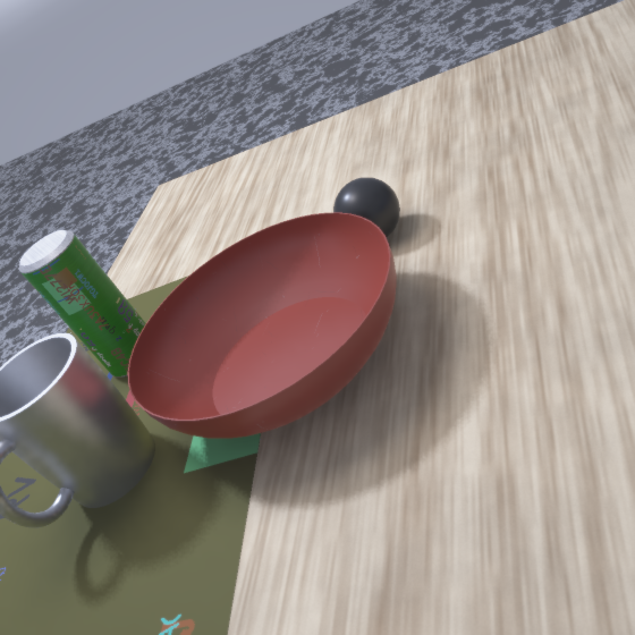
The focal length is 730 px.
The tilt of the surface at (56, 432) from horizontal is 88°.
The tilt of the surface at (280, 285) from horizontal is 41°.
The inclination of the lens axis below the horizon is 33°.
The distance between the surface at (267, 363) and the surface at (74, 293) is 17.4cm.
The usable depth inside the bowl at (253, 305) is 5.5cm.
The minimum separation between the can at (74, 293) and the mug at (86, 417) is 6.7cm.
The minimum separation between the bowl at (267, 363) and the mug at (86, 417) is 1.3cm.
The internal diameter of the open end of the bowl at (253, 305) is 20.9cm.
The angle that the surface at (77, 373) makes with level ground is 89°.
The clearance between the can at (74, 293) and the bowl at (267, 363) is 5.6cm.
